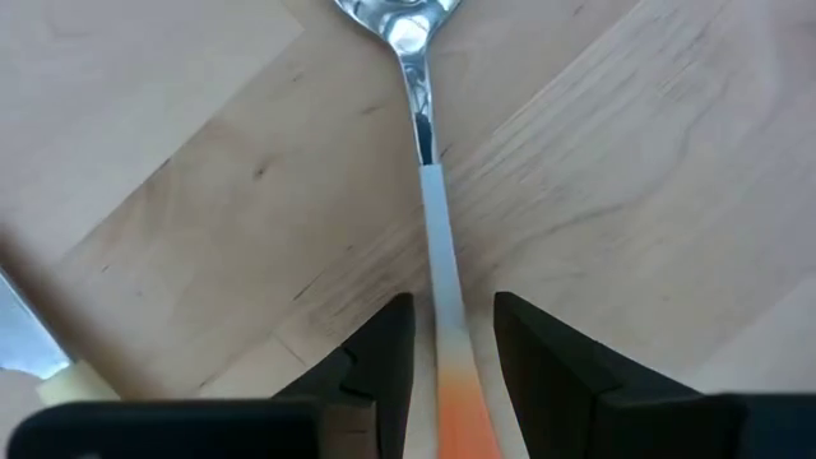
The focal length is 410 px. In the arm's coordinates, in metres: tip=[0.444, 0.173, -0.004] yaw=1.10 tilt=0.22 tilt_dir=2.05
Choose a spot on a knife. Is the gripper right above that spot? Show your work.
Knife: at (35, 356)
Spot straight below the gripper: (449, 305)
Offset right in the picture ~ -0.102 m
Offset up in the picture ~ -0.008 m
Picture right, in the arm's axes = (cos(yaw), sin(yaw)) = (cos(1.10), sin(1.10)) = (0.454, 0.891)
Picture up, in the arm's axes = (-sin(yaw), cos(yaw)) = (-0.891, 0.454)
Move = offset right * picture right + offset up * picture up = -0.102 * (0.454, 0.891) + (-0.008) * (-0.891, 0.454) = (-0.039, -0.095) m
Goal = tip + move = (0.444, 0.173) + (-0.039, -0.095) = (0.405, 0.078) m
Distance to move = sqrt((-0.039)**2 + (-0.095)**2) = 0.103 m
Lined up (within 0.02 m)? 0.103 >= 0.02, so no
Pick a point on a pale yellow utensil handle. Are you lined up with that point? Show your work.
Pale yellow utensil handle: at (78, 384)
Spot straight below the gripper: (449, 305)
Offset right in the picture ~ -0.093 m
Offset up in the picture ~ -0.016 m
Picture right, in the arm's axes = (cos(yaw), sin(yaw)) = (cos(1.10), sin(1.10)) = (0.454, 0.891)
Picture up, in the arm's axes = (-sin(yaw), cos(yaw)) = (-0.891, 0.454)
Move = offset right * picture right + offset up * picture up = -0.093 * (0.454, 0.891) + (-0.016) * (-0.891, 0.454) = (-0.028, -0.090) m
Goal = tip + move = (0.444, 0.173) + (-0.028, -0.090) = (0.416, 0.083) m
Distance to move = sqrt((-0.028)**2 + (-0.090)**2) = 0.094 m
Lined up (within 0.02 m)? 0.094 >= 0.02, so no
